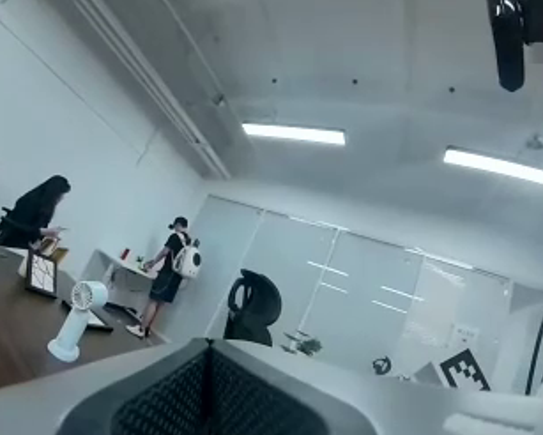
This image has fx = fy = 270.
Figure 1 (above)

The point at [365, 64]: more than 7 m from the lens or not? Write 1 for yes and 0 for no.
0
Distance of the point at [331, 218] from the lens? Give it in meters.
3.72
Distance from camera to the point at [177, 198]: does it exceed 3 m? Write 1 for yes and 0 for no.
1
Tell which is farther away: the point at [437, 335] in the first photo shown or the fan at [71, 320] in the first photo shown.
point at [437, 335] in the first photo shown
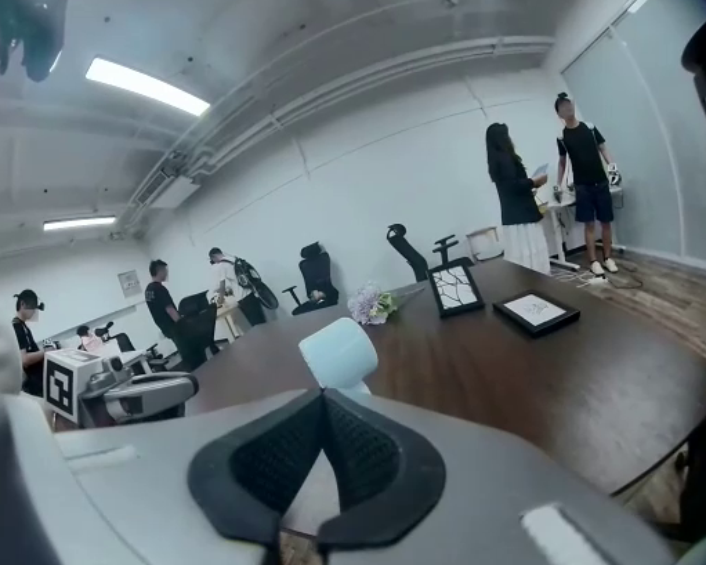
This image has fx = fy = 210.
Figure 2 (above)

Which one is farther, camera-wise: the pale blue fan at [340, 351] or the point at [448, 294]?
point at [448, 294]
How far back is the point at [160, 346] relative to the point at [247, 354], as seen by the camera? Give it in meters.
2.76
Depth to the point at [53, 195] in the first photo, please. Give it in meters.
1.77
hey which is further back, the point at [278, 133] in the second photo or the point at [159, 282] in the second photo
point at [278, 133] in the second photo
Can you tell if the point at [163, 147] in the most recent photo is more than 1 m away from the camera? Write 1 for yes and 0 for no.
1
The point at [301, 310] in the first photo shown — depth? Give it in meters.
3.21
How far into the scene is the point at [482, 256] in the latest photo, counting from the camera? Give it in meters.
1.97
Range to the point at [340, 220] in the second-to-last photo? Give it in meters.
3.67
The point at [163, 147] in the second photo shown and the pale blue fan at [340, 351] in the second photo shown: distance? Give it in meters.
3.85
